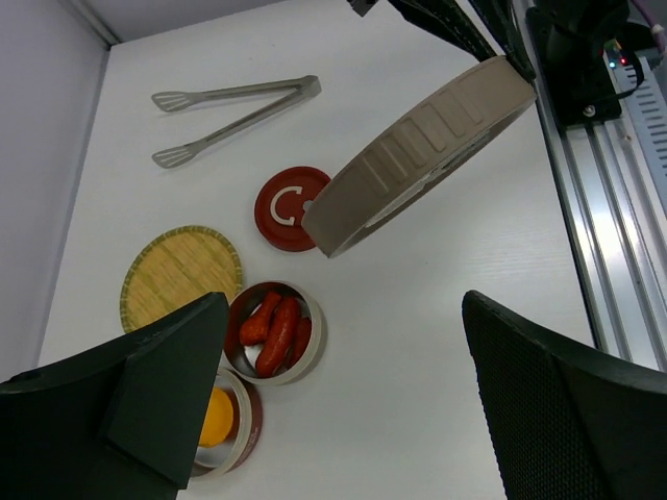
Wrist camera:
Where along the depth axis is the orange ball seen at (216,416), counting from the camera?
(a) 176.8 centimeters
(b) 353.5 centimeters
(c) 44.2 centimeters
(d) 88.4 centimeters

c

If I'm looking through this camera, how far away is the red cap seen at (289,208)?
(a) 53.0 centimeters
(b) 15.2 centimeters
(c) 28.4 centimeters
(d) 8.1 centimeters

a

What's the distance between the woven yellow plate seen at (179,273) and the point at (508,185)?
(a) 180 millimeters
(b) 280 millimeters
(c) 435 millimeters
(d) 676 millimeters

c

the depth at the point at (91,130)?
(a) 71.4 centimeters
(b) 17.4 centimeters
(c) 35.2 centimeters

a

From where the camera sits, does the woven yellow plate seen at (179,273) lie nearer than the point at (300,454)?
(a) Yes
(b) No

b

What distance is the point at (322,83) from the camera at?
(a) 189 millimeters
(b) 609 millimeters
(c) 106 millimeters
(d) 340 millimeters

b

